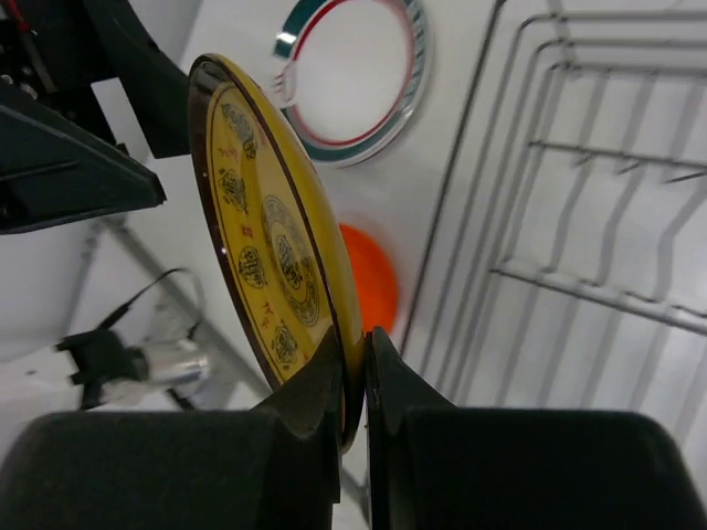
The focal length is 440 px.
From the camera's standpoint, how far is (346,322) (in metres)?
0.113

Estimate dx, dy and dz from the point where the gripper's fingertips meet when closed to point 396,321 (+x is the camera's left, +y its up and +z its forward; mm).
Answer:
(-43, -27, 286)

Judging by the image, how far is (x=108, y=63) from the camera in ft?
0.811

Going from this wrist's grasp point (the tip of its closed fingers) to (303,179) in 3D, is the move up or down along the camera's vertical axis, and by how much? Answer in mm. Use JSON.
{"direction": "up", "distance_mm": 48}

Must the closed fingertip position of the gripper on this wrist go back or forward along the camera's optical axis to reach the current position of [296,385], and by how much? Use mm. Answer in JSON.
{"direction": "back", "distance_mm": 56}

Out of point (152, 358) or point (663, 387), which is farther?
point (152, 358)

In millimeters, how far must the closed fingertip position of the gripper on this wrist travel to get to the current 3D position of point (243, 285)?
97

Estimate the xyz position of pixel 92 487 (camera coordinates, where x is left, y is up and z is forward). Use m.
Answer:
(0.019, -0.015, 0.031)

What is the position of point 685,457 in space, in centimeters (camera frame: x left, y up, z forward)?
(-23.7, -13.3, 30.6)

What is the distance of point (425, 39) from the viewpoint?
0.400 meters

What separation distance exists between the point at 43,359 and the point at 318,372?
48.0 cm

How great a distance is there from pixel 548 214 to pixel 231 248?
0.261 m

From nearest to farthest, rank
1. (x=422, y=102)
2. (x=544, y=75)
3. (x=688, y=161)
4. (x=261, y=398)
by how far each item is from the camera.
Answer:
(x=688, y=161) < (x=544, y=75) < (x=422, y=102) < (x=261, y=398)

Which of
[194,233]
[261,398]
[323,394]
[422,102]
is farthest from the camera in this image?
[194,233]

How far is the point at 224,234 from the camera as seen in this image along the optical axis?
0.224m

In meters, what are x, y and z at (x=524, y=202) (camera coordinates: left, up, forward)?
(-0.143, 0.059, 0.366)

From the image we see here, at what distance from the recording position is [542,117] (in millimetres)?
356

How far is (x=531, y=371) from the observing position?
36.4cm

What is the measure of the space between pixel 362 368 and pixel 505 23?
0.374m

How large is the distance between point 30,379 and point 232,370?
21.0 centimetres

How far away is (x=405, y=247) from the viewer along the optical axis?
16.82 inches

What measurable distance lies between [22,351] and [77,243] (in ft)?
0.829

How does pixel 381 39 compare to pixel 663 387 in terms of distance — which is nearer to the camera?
pixel 663 387

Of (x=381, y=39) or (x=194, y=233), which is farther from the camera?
(x=194, y=233)

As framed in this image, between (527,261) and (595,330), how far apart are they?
7.5cm

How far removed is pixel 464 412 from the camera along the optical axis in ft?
0.113

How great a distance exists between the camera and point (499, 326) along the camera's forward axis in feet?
1.244
